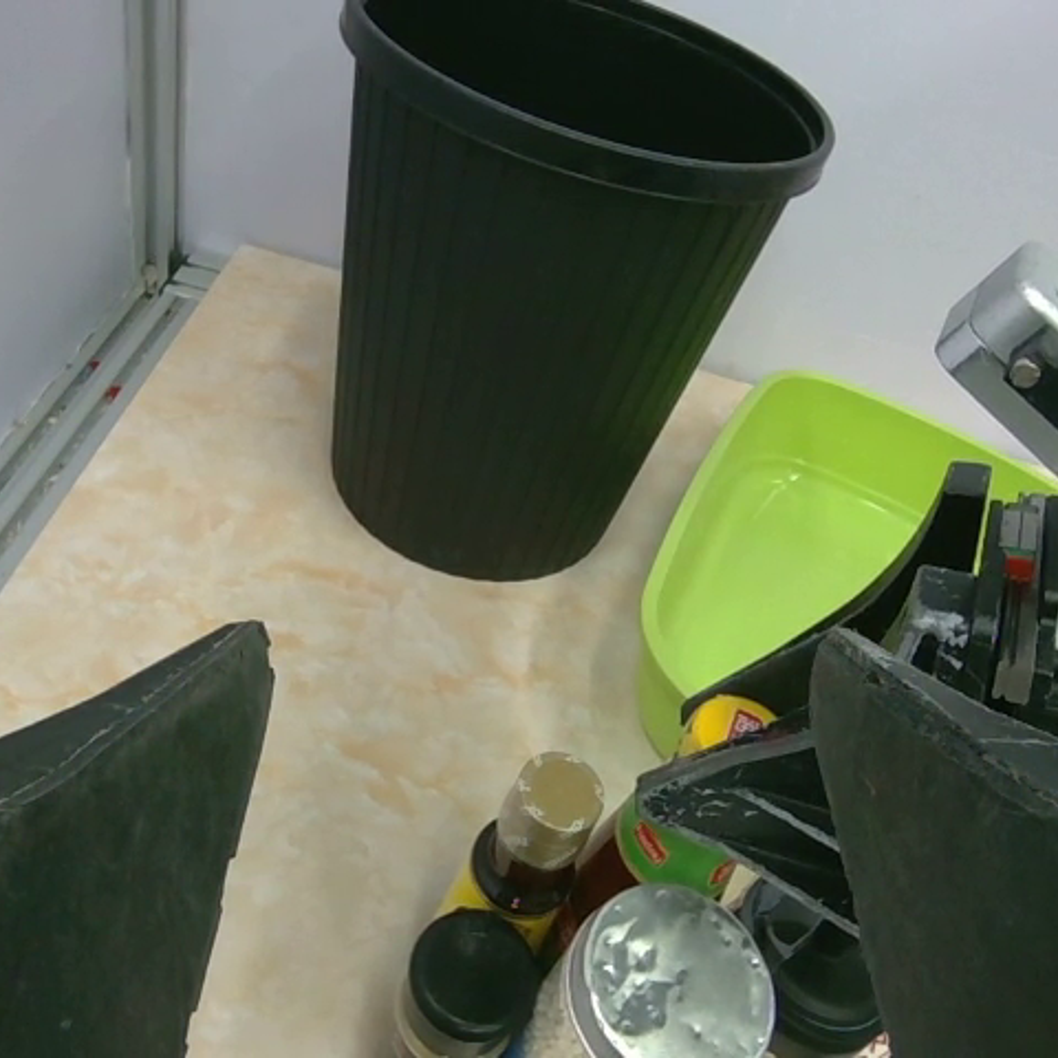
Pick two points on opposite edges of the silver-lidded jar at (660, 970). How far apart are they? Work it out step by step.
True size ≈ 6.0 cm
Endpoints: (554, 970), (765, 970)
Size in pixels = 765 − 554 = 211 px
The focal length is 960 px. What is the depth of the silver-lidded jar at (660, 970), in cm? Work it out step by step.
Distance from the camera = focal length × true size / size in pixels = 960 × 6.0 / 211 = 27.3 cm
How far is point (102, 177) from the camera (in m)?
0.652
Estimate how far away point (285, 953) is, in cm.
38.4
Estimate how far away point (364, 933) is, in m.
0.398
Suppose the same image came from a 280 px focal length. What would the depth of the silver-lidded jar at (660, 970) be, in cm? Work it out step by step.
Distance from the camera = focal length × true size / size in pixels = 280 × 6.0 / 211 = 8.0 cm
